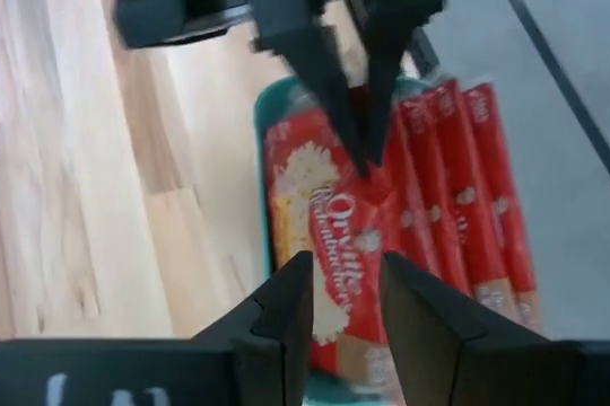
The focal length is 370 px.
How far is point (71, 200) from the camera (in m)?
0.273
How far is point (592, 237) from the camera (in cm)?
135.1
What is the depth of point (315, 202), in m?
0.207
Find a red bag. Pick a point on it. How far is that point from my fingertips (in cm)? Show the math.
Where the fingertips would meet: at (349, 268), depth ~ 10.9 cm
Red bag: at (493, 293), depth ~ 19.6 cm
Forward = object depth - fingertip depth = 19.6 - 10.9 = 8.7 cm
Right of the fingertips ~ 8.6 cm
Down from the fingertips ~ 2.9 cm
Straight-line distance = sqrt(forward**2 + right**2 + down**2) = sqrt(8.7**2 + 8.6**2 + 2.9**2) = 12.6 cm
